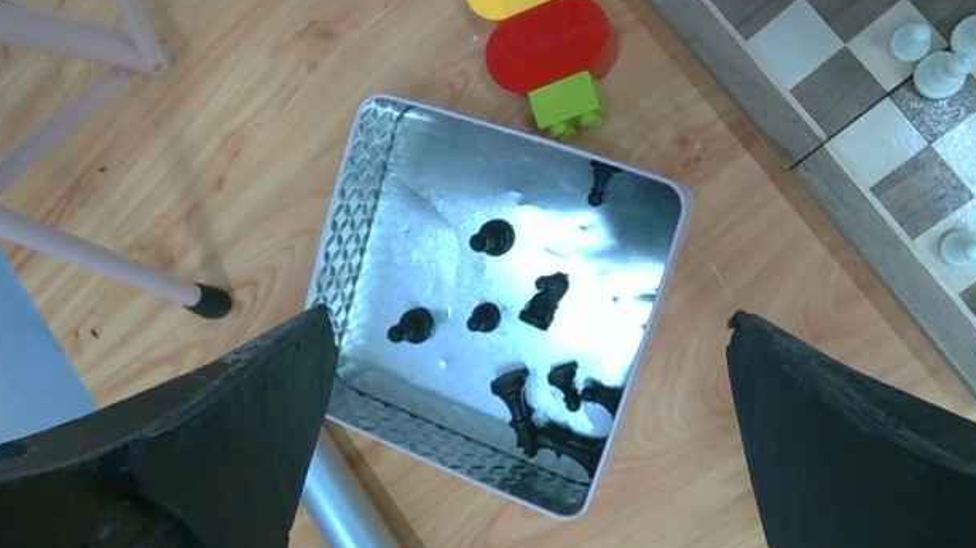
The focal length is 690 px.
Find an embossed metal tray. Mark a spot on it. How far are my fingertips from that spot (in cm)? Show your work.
Where the fingertips would meet: pixel (530, 325), depth ≈ 14.9 cm
Embossed metal tray: pixel (442, 172), depth ≈ 38.5 cm
Ahead = object depth − fingertip depth = 38.5 − 14.9 = 23.6 cm
Right of the fingertips ≈ -5.1 cm
Down from the fingertips ≈ -5.7 cm
Total distance = √(ahead² + right² + down²) = √(23.6² + (-5.1)² + (-5.7)²) = 24.8 cm
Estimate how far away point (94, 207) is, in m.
0.46
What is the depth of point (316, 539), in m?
0.42
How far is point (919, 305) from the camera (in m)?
0.30
